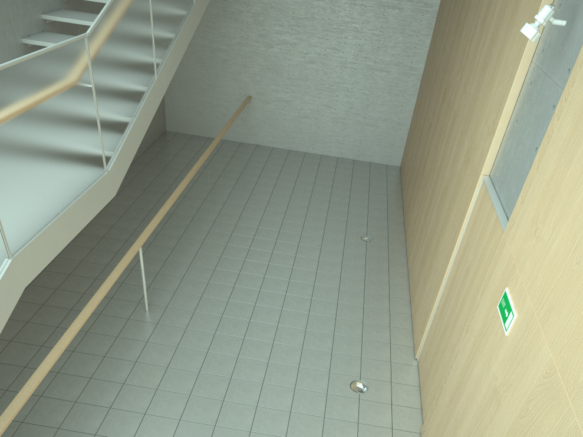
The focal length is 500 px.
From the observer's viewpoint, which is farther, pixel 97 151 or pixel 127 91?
pixel 127 91

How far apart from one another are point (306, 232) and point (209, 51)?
4331 mm

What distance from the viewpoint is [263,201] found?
8.51 metres

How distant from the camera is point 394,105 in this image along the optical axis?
1016 cm

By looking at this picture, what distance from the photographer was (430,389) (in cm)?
448

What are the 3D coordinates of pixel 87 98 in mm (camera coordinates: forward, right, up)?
(4300, -1567, 877)

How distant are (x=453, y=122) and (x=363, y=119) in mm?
4347

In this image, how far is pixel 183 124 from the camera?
1086 cm

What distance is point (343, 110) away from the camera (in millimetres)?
10320

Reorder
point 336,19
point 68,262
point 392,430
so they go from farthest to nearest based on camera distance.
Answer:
point 336,19
point 68,262
point 392,430

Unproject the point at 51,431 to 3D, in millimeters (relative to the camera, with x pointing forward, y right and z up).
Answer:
(3943, -2049, -1754)

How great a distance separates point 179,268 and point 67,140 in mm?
2722

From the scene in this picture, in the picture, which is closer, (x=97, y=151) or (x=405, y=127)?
(x=97, y=151)

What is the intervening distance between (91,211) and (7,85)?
1277 mm

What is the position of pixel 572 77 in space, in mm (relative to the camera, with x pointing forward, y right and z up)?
(3027, 1507, 720)

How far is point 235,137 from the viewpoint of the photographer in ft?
35.5

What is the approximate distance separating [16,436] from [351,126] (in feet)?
26.7

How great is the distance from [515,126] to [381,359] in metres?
2.52

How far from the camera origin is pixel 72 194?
4.10 metres

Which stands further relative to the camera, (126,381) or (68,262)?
(68,262)

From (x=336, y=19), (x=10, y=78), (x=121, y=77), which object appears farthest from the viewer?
(x=336, y=19)

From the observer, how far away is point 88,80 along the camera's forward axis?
4313 mm

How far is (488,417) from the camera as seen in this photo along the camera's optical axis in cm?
286
